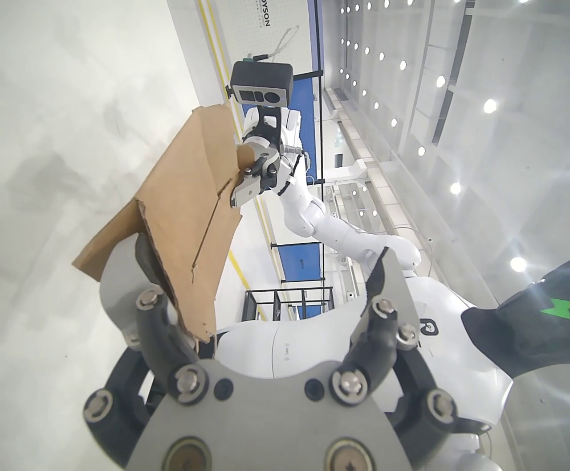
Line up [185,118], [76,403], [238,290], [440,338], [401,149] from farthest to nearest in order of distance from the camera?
[401,149] → [238,290] → [185,118] → [440,338] → [76,403]

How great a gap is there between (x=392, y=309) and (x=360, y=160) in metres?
6.416

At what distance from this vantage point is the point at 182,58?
0.492m

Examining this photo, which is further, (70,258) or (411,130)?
(411,130)

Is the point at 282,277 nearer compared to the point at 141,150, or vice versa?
the point at 141,150

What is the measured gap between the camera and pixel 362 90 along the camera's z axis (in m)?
5.653

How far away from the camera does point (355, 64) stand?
18.829 feet

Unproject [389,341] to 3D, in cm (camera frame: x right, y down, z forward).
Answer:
(3.8, 3.3, 6.8)

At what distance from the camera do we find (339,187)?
6.104 meters

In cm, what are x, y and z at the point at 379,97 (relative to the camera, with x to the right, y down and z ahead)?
(273.1, -359.4, 523.7)

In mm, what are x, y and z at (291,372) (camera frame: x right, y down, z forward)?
(45, 300, 474)

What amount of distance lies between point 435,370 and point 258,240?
323.2cm

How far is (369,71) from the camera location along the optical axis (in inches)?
206.87

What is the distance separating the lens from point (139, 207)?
0.101 m

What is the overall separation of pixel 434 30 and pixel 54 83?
5.471m

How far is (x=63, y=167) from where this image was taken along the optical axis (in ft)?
0.740

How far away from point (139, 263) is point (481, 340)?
53.3 centimetres

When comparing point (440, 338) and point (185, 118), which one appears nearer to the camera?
point (440, 338)

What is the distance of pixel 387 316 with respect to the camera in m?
0.076

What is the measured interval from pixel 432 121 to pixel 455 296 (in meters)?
4.932

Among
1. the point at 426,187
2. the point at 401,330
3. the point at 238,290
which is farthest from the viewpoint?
the point at 426,187

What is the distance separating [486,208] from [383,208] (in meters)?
2.283

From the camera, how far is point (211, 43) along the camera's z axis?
2195mm
